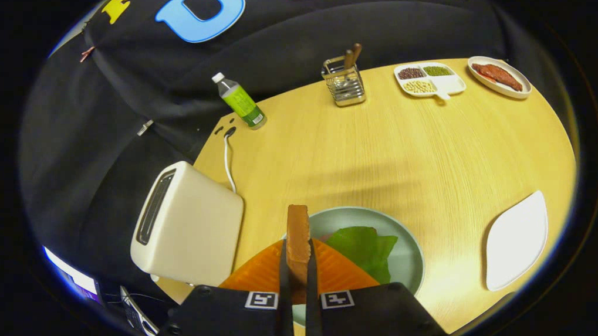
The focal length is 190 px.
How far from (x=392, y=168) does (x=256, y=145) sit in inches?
14.05

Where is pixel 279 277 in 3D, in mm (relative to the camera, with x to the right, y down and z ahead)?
(-11, 69, 90)

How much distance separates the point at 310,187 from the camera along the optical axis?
338mm

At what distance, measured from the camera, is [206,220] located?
258 mm

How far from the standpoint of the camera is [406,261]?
17.8 centimetres

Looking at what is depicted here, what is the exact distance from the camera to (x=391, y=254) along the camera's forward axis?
0.194 metres

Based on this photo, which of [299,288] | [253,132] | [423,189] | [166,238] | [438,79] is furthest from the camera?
[253,132]

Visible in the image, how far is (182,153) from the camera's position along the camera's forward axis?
2.910 feet

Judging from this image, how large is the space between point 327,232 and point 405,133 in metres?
0.237

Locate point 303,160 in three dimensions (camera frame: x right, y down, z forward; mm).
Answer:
(9, -18, 387)

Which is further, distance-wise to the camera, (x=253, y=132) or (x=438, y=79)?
(x=253, y=132)

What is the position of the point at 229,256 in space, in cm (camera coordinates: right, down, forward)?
(-11.5, 17.0, 27.5)

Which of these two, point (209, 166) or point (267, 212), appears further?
point (209, 166)

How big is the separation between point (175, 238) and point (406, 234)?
291 mm

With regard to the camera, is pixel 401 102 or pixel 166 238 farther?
pixel 401 102

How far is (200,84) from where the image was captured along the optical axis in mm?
639

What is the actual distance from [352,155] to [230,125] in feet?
1.741

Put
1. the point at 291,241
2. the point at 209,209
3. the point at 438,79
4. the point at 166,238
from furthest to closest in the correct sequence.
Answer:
1. the point at 438,79
2. the point at 209,209
3. the point at 166,238
4. the point at 291,241

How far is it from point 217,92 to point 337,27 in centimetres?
53.7

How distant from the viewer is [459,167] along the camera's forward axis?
0.216 m

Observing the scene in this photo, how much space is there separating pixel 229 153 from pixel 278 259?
1.643ft

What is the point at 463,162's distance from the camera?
0.215m

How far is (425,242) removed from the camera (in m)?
0.191
